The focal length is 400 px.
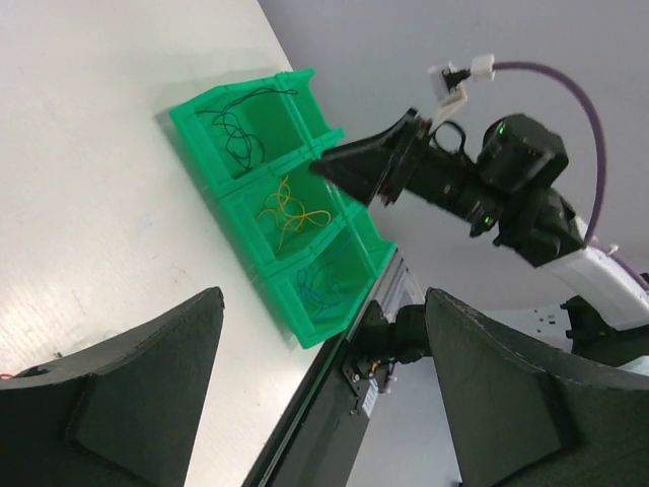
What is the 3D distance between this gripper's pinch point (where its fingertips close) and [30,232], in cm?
32.9

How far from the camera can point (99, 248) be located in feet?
1.295

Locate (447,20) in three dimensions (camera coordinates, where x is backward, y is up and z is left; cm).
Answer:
(-70.8, 41.1, -21.7)

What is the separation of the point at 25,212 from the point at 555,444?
422 mm

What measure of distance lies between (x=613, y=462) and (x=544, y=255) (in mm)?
409

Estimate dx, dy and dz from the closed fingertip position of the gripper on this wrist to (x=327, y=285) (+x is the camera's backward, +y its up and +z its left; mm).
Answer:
(-541, -45, -2)

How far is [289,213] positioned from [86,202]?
0.315m

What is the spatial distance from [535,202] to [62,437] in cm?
42.3

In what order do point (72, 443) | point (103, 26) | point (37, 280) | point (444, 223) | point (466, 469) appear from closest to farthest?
point (72, 443), point (466, 469), point (37, 280), point (103, 26), point (444, 223)

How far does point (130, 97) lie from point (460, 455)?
0.509m

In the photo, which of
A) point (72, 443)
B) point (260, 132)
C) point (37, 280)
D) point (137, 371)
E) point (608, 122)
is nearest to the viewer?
point (72, 443)

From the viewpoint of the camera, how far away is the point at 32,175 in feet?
1.188

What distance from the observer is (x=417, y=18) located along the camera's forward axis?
72.4 centimetres

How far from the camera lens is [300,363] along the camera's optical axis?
23.28 inches

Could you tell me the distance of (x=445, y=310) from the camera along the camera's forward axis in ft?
0.411

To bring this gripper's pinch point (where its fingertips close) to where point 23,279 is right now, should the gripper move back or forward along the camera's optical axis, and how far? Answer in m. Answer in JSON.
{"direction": "forward", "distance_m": 0.186}

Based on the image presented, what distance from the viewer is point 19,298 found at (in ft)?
1.080

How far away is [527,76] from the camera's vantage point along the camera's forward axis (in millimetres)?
699

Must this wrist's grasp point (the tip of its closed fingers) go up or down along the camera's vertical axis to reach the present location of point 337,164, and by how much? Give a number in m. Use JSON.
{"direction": "up", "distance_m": 0.108}

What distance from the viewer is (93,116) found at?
0.425m

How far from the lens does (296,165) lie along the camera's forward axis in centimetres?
58.1

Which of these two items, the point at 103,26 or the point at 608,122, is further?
the point at 608,122

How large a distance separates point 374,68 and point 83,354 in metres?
0.820

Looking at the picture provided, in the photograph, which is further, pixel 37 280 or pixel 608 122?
pixel 608 122

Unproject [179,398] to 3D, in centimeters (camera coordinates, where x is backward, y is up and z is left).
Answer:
(-10.6, -4.0, 4.0)

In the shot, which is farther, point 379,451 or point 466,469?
point 379,451

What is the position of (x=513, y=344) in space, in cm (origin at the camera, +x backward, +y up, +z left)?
(-9.0, -2.2, -4.3)
